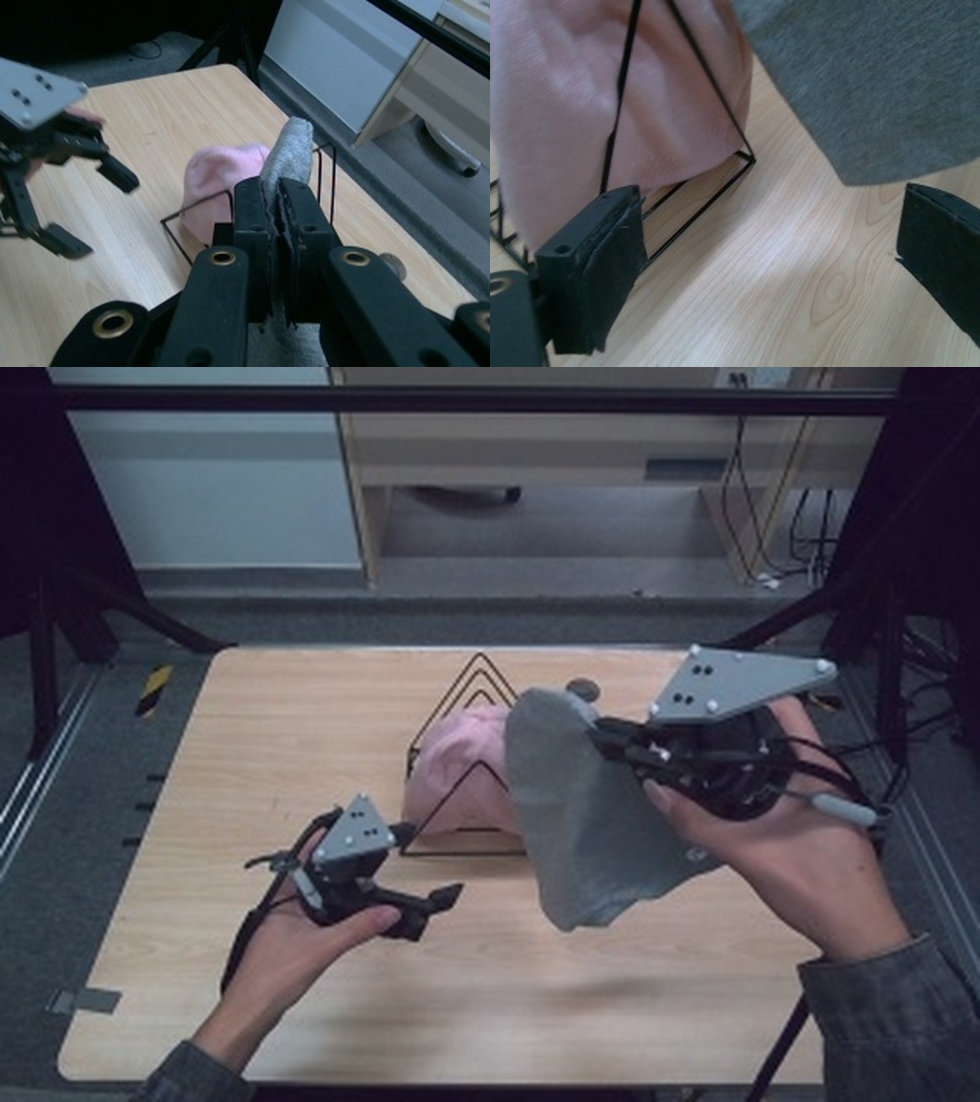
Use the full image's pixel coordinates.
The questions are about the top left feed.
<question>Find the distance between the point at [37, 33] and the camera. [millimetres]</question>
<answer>approximately 1342 millimetres</answer>
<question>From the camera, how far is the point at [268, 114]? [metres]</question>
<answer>approximately 0.69 metres</answer>
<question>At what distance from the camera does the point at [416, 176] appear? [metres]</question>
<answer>approximately 1.65 metres</answer>
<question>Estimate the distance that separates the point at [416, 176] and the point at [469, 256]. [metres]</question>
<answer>approximately 0.44 metres</answer>
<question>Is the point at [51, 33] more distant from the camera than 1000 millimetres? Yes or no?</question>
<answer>yes</answer>
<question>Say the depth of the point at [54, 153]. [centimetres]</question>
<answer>approximately 27 centimetres</answer>
